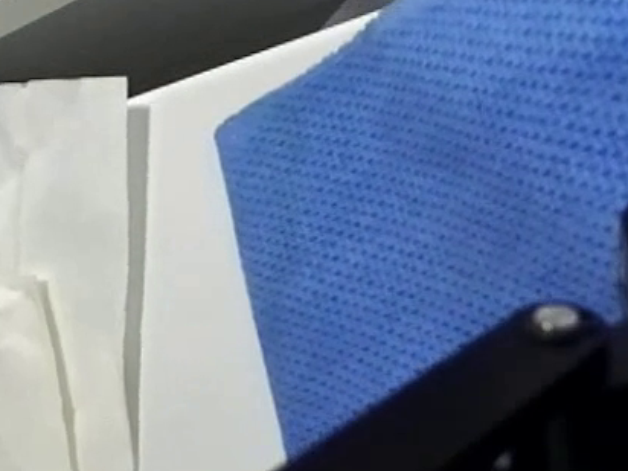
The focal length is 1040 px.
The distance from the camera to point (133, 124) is 36 centimeters.
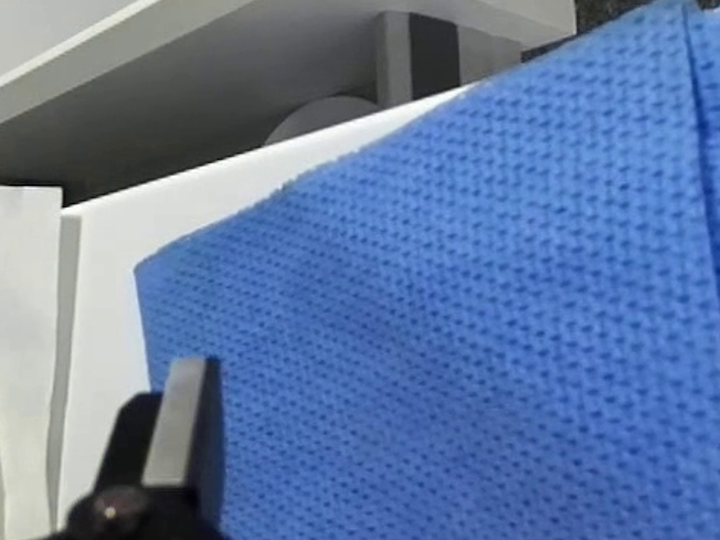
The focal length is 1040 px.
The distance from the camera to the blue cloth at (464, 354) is 22 centimeters.
